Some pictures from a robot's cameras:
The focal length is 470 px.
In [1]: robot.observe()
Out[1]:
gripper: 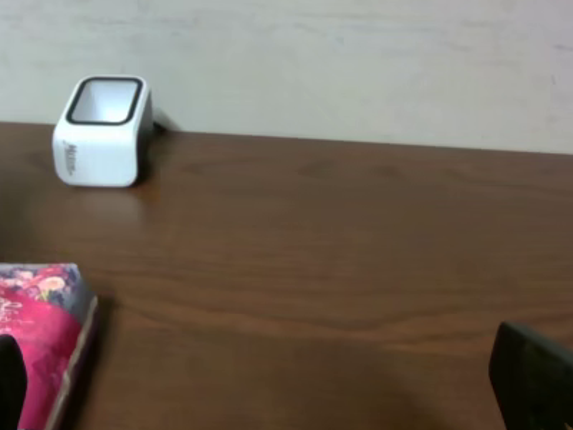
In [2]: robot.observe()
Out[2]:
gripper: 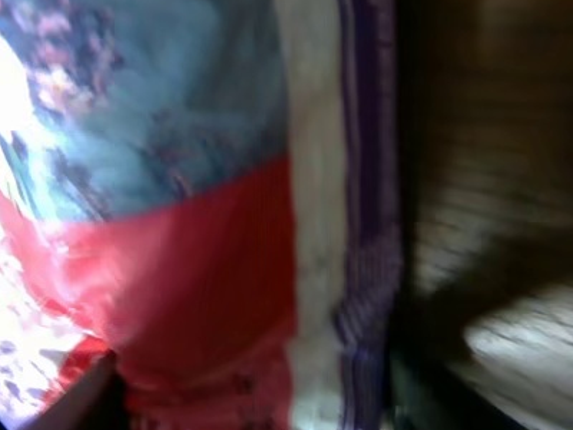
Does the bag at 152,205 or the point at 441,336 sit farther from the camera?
The point at 441,336.
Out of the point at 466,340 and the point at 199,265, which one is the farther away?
The point at 466,340.
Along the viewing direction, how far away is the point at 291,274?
0.068 meters.
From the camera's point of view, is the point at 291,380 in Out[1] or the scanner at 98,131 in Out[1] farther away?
The scanner at 98,131 in Out[1].
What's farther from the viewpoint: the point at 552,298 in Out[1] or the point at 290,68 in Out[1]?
The point at 290,68 in Out[1].
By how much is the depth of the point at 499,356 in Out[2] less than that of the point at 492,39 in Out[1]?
0.464 meters.
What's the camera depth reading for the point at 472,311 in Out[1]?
0.357 meters.
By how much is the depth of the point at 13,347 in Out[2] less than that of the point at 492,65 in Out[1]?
0.473 meters.
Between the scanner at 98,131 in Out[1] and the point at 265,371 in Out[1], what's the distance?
0.298 meters.
